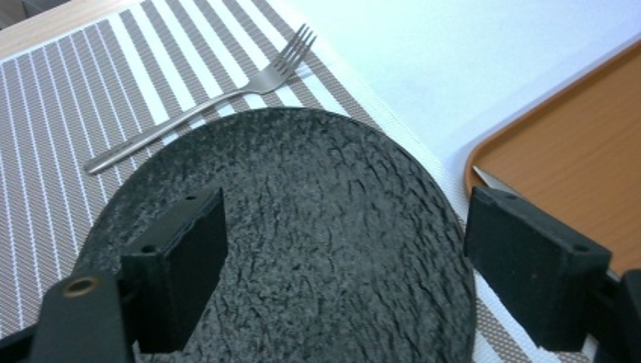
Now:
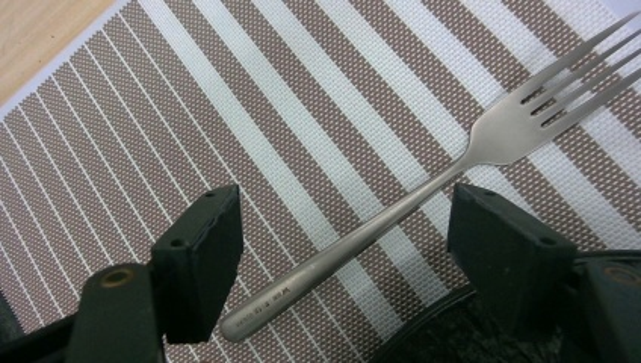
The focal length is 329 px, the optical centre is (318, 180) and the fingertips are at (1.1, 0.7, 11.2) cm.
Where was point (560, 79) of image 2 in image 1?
[288, 52]
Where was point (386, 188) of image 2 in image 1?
[200, 97]
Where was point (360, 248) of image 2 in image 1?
[177, 125]
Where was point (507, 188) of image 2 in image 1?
[261, 104]
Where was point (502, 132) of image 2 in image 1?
[263, 77]
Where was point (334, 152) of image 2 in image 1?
[179, 79]
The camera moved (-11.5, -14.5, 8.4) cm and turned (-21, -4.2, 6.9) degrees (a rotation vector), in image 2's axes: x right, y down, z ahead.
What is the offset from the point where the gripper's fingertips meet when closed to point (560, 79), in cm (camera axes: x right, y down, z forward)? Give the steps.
Match in image 1: (288, 52)
Lens distortion: small
Without the rotation = (288, 52) rotated by (21, 4.2, -6.9) degrees = (280, -112)
Disparity in x = 280 − 560 = -280 px
Pixels from centre = 280 − 318 = -38 px
Depth = (focal length × move right − pixels from centre × move ahead) / disparity = (329 × (-11.5) − (-38) × 8.4) / (-280) = (-3783.5 − (-319.2)) / (-280) = -3464.3 / (-280) = 12.4 cm
Right of the camera = (x − centre x) × depth / focal length = (560 − 318) × 12.4 / 329 = 9.1 cm
Down from the camera = (y − centre y) × depth / focal length = (79 − 180) × 12.4 / 329 = -3.8 cm
From the fingertips = (right, down, depth) − fingertips = (9.1, -3.8, 12.4) − (1.1, 0.7, 11.2) = (8.0, -4.5, 1.2) cm
Would the fingertips close on that exact spot? no
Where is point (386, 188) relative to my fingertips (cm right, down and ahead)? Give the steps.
Match in image 1: (200, 97)
Lens distortion: small
Without the rotation = (200, 97) rotated by (21, 4.2, -6.9) degrees = (191, -30)
Disparity in y = -30 − 188 = -218 px
Pixels from centre = -30 − 180 = -210 px
Depth = (focal length × move down − pixels from centre × move ahead) / disparity = (329 × (-14.5) − (-210) × 8.4) / (-218) = (-4770.5 − (-1764)) / (-218) = -3006.5 / (-218) = 13.8 cm
Right of the camera = (x − centre x) × depth / focal length = (386 − 318) × 13.8 / 329 = 2.9 cm
Down from the camera = (y − centre y) × depth / focal length = (188 − 180) × 13.8 / 329 = 0.3 cm
From the fingertips = (right, down, depth) − fingertips = (2.9, 0.3, 13.8) − (1.1, 0.7, 11.2) = (1.8, -0.4, 2.6) cm
Would the fingertips close on that exact spot? no
